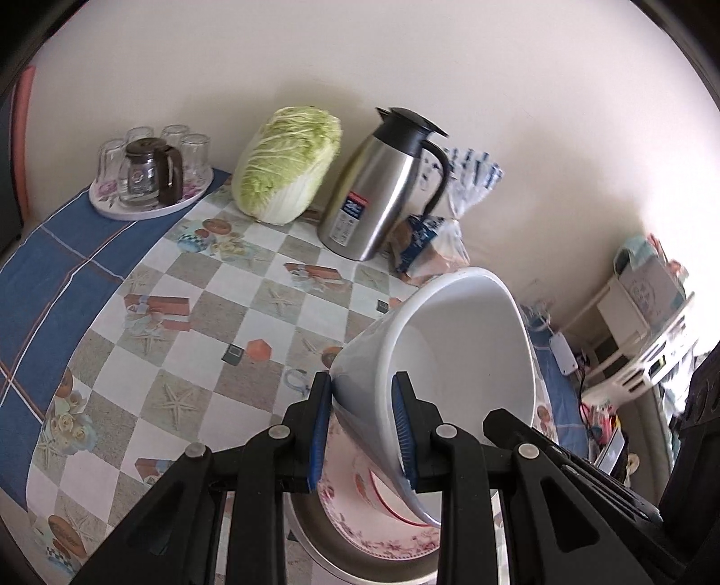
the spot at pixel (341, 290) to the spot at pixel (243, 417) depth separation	18.2 centimetres
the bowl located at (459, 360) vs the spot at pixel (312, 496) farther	the spot at pixel (312, 496)
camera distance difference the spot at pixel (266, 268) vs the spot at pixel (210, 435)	17.1 centimetres
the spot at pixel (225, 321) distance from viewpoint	31.1 centimetres
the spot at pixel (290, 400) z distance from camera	28.9 centimetres
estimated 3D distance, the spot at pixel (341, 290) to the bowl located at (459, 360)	29.7 centimetres
